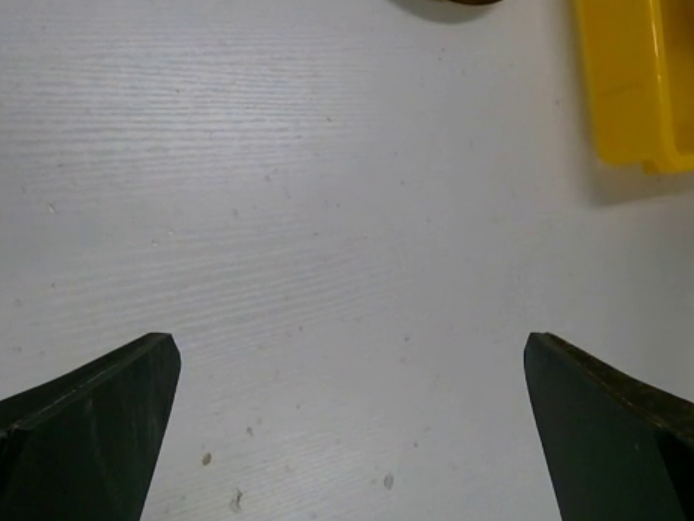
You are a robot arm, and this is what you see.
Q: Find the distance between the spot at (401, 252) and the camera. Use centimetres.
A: 33.9 cm
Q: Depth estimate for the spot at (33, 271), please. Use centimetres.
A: 25.2 cm
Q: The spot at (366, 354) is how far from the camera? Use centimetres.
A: 32.7 cm
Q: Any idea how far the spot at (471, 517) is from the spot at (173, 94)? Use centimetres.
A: 29.7 cm
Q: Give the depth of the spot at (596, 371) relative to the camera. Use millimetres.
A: 110 mm
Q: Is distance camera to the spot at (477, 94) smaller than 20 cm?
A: No
